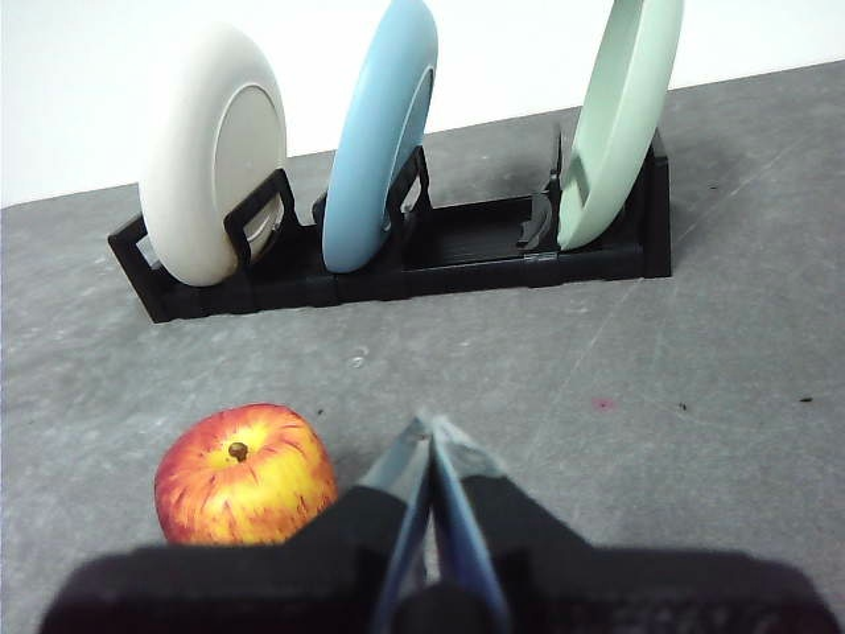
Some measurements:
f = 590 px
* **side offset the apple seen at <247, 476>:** Left 6.9 centimeters.
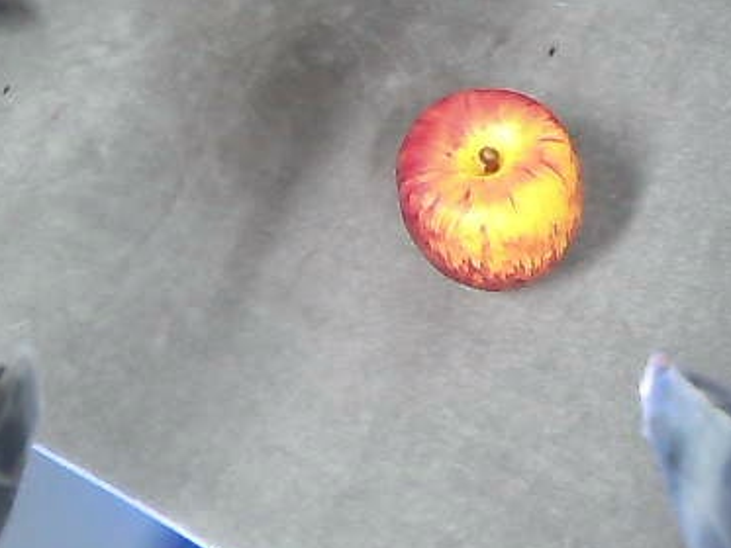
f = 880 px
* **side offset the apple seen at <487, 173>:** Right 5.0 centimeters.
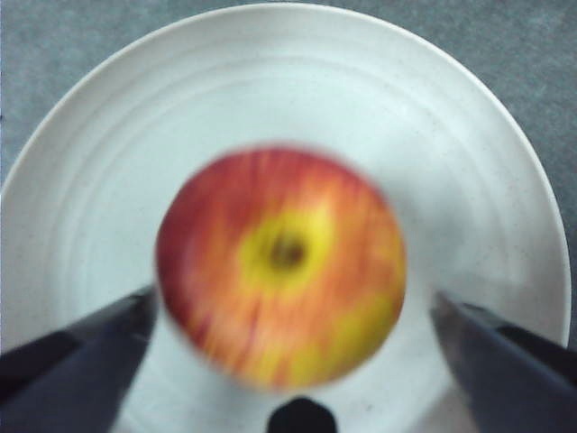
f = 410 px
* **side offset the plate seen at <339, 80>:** Right 1.8 centimeters.
